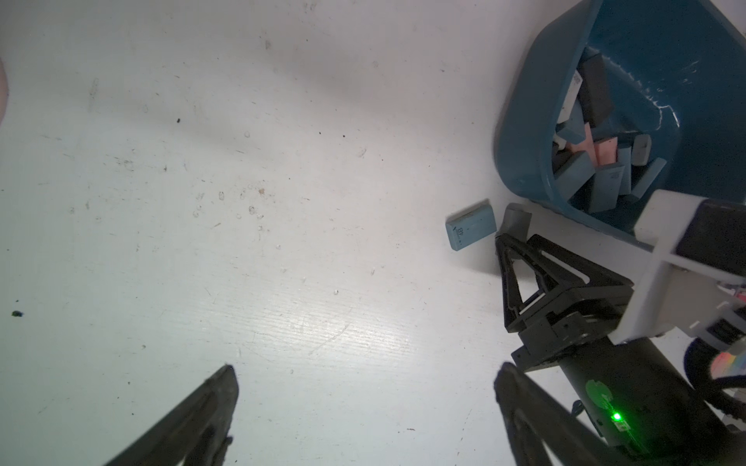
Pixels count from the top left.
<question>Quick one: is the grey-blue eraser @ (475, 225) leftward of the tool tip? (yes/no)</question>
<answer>No</answer>
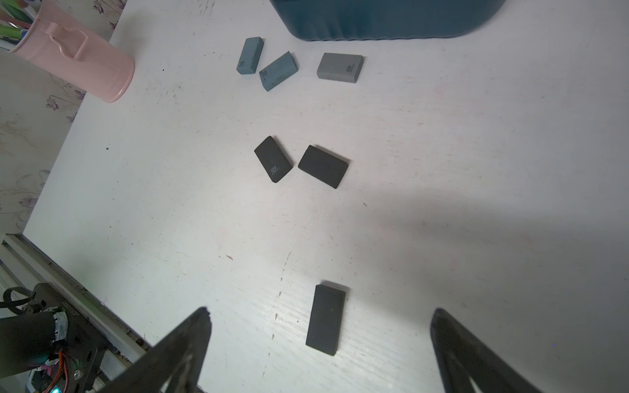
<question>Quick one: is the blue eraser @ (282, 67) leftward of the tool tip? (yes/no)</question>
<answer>Yes</answer>
